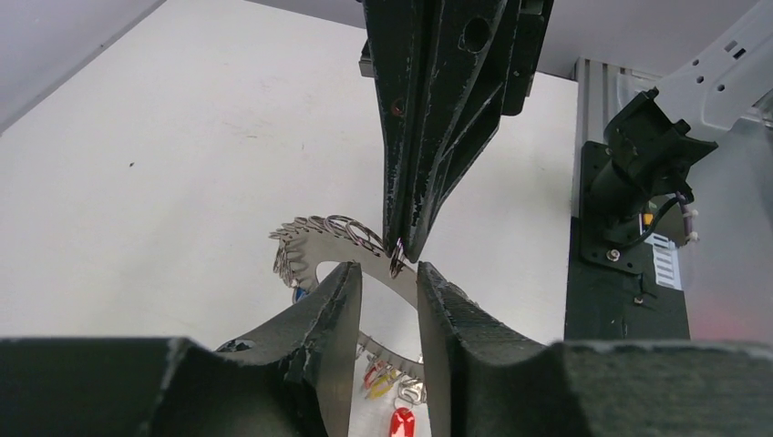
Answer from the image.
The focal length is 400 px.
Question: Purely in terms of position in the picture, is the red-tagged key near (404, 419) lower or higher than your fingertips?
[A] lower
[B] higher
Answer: A

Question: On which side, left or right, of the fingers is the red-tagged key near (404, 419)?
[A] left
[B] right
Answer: B

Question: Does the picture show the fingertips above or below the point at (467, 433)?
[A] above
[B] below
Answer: A

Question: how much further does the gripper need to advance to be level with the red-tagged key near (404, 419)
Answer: 5 mm

